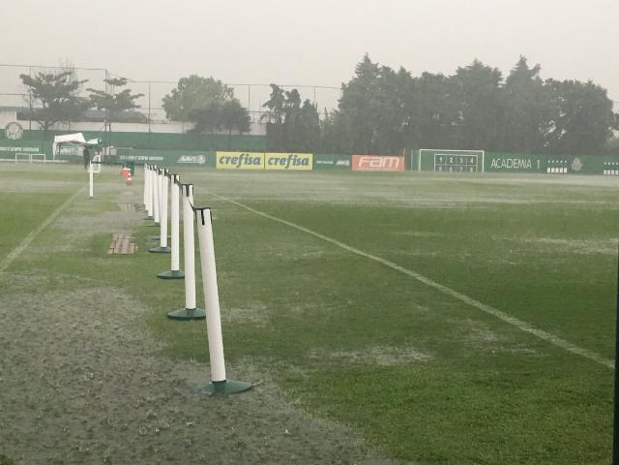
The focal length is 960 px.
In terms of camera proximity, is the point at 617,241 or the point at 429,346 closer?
the point at 429,346

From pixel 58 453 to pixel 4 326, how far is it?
11.4 ft

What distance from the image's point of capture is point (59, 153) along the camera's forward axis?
78125mm

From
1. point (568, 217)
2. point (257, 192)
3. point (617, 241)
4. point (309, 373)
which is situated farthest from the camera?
point (257, 192)

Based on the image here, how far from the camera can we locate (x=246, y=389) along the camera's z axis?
580 cm

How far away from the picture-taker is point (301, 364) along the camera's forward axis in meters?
6.52

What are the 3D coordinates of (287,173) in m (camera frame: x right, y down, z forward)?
(-1.48, -3.97, 64.62)

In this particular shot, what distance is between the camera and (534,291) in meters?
9.92

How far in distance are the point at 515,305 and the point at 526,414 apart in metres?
3.89

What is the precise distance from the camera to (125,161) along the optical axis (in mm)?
36281

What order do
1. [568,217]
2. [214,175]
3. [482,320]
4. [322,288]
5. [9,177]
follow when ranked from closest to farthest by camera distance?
1. [482,320]
2. [322,288]
3. [568,217]
4. [9,177]
5. [214,175]

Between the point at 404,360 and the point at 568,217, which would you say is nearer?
the point at 404,360

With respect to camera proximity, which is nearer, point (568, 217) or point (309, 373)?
point (309, 373)

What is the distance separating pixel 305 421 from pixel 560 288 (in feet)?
18.9

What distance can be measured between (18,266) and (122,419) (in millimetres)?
7060

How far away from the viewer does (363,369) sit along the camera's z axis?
633 cm

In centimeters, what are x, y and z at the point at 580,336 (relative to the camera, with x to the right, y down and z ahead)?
(212, 81, 749)

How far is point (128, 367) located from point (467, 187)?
123 ft

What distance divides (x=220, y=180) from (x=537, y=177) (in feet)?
95.4

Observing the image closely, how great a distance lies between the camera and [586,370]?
6.25 metres

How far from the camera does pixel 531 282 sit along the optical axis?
10641mm

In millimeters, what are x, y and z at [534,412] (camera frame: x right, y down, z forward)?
(1242, 990, 5266)

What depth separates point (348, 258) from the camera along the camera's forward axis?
42.4ft
